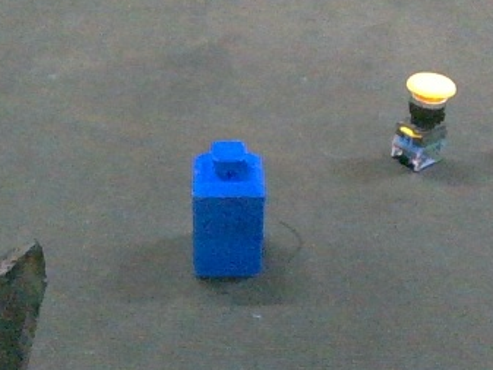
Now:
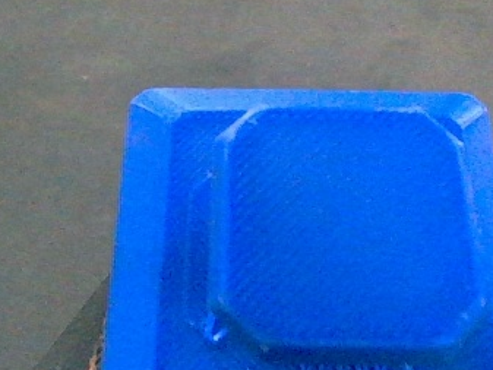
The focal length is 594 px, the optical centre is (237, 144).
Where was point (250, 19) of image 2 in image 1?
[220, 16]
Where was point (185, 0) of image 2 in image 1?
[151, 3]
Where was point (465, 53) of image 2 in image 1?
[439, 34]
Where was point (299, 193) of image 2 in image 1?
moved
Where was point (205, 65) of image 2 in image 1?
[179, 58]
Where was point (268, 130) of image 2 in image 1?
moved
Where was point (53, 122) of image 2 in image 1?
[24, 119]
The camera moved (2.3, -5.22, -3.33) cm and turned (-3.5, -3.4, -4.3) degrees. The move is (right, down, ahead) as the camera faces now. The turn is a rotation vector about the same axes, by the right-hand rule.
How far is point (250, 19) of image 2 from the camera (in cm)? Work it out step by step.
In image 1: (220, 16)
Lens distortion: small
Without the rotation = (220, 16) rotated by (3.5, 3.4, 4.3) degrees = (266, -22)
Parallax in y = -22 - 19 = -41 px
Pixels from centre = -22 - 144 = -166 px
Depth = (focal length * move down - pixels from centre * move ahead) / parallax = (594 * (-5.22) - (-166) * (-3.33)) / (-41) = (-3100.68 - 552.78) / (-41) = -3653.46 / (-41) = 89.1 cm
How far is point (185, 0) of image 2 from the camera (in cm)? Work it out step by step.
In image 1: (151, 3)
Lens distortion: small
Without the rotation = (151, 3) rotated by (3.5, 3.4, 4.3) degrees = (198, -40)
Parallax in y = -40 - 0 = -40 px
Pixels from centre = -40 - 144 = -184 px
Depth = (focal length * move down - pixels from centre * move ahead) / parallax = (594 * (-5.22) - (-184) * (-3.33)) / (-40) = (-3100.68 - 612.72) / (-40) = -3713.4 / (-40) = 92.8 cm
